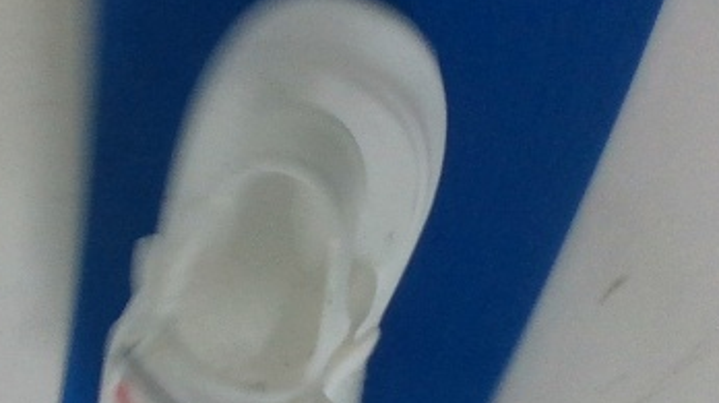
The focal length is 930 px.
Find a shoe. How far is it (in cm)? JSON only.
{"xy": [277, 288], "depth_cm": 18.6}
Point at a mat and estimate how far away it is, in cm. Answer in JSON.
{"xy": [538, 180], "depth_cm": 17.2}
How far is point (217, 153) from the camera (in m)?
0.181
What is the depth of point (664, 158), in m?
0.167
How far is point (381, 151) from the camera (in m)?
0.173
